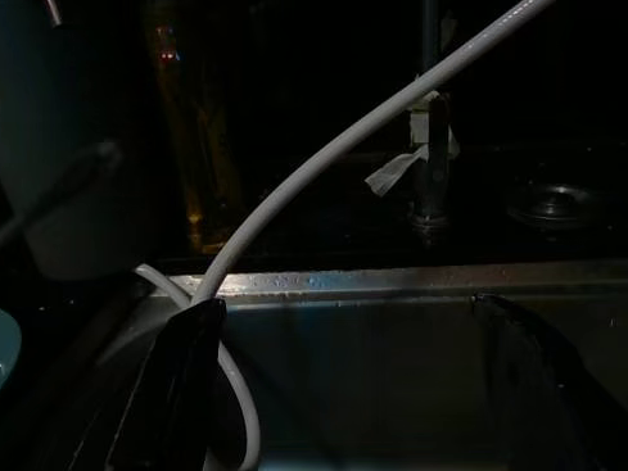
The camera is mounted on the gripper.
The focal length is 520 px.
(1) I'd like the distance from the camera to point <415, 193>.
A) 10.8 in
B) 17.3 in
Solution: B
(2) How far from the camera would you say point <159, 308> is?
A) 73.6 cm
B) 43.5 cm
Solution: B
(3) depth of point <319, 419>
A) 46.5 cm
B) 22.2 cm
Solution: A
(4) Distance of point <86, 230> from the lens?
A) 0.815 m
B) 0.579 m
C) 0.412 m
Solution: C
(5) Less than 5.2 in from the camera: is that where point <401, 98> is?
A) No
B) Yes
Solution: A
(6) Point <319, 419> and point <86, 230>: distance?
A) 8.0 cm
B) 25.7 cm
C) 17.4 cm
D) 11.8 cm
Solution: B
